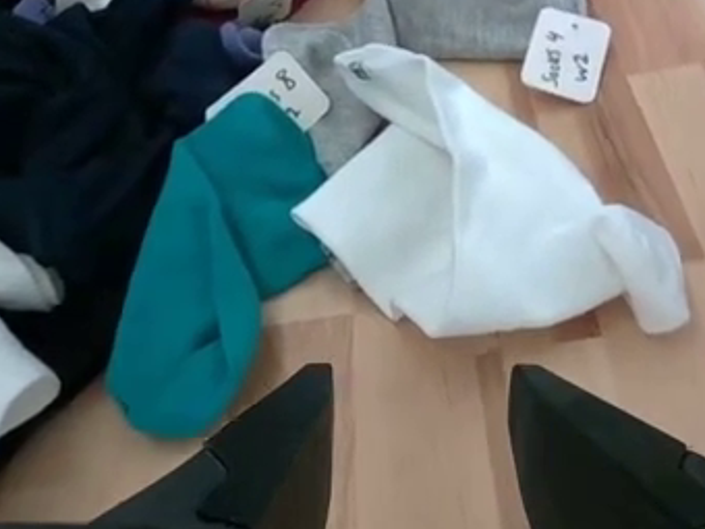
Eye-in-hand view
Query: From the viewpoint of someone looking back toward the camera, is the teal sock at 210,270 left of the grey sock at 448,11?
A) yes
B) no
Result: B
Query: Suppose the teal sock at 210,270 gets bumped leftward in the photo. Does that move it toward the centre?
A) no
B) yes
Result: A
